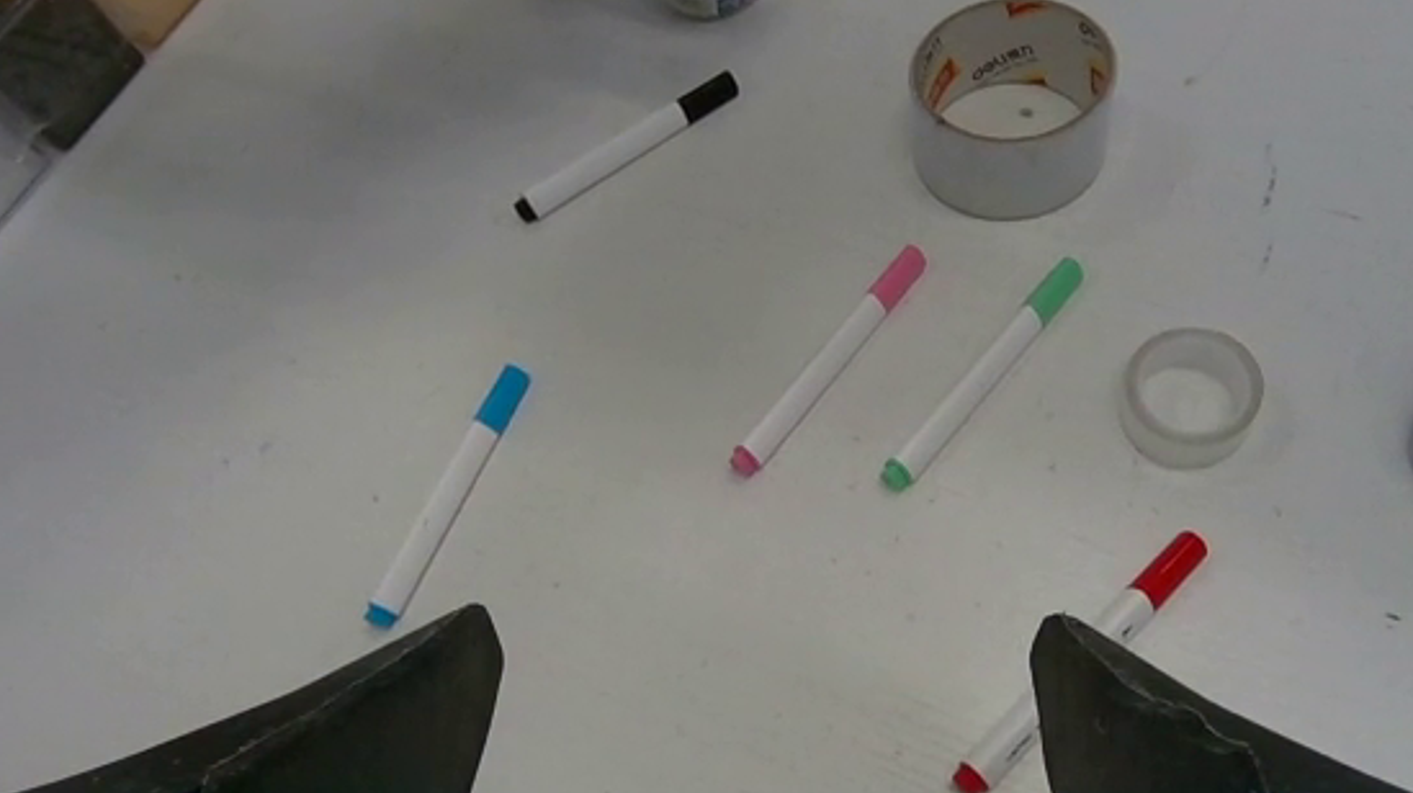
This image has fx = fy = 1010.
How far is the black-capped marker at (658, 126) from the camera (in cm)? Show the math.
Actual size: about 12.2 cm
Opposite edges: (518, 214), (734, 79)
Apparent size = sqrt((734 - 518)^2 + (214 - 79)^2) = 255 px
Depth = focal length * actual size / apparent size = 1010 * 12.2 / 255 = 48.3 cm
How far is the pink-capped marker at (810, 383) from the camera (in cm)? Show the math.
Actual size: about 12.3 cm
Opposite edges: (737, 472), (920, 253)
Apparent size = sqrt((920 - 737)^2 + (472 - 253)^2) = 285 px
Depth = focal length * actual size / apparent size = 1010 * 12.3 / 285 = 43.6 cm
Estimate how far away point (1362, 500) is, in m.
0.362
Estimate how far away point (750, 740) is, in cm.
36.3
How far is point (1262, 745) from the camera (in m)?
0.094
